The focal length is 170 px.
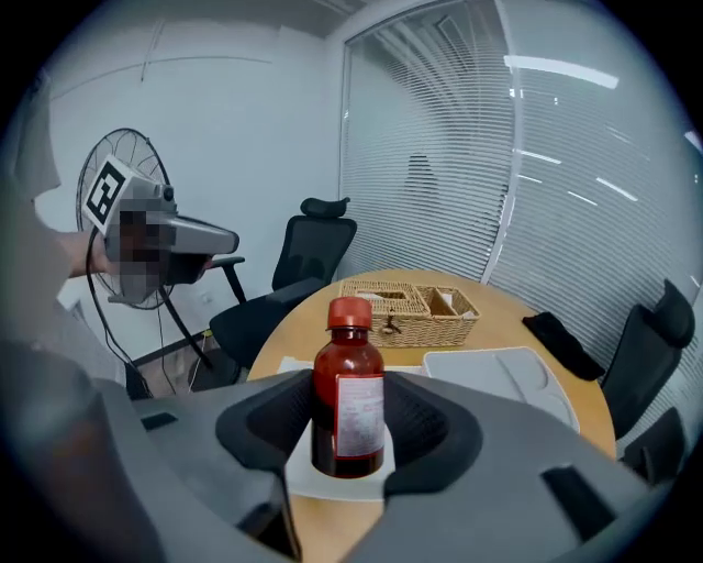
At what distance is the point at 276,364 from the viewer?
282mm

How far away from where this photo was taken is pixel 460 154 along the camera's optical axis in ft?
1.725

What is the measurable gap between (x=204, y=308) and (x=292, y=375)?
4.647ft

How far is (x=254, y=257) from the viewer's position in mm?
1065

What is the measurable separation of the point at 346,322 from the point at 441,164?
2.832 feet

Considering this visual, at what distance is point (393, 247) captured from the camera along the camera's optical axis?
962 mm

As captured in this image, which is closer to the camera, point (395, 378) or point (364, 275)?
point (395, 378)

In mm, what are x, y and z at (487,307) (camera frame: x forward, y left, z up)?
(473, -458, -72)

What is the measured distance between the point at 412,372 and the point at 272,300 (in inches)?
15.81

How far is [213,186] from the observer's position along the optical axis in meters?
0.742

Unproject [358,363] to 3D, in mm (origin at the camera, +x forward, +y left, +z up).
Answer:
(98, -4, -48)

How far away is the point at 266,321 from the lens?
2.475 ft

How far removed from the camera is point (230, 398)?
55 millimetres

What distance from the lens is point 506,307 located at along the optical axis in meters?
0.472

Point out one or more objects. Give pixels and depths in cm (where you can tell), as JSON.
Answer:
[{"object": "white box", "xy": [331, 485]}, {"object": "bottle", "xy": [349, 401], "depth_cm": 8.6}]

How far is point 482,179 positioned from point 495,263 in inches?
13.87

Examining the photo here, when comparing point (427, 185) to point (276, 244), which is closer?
point (427, 185)
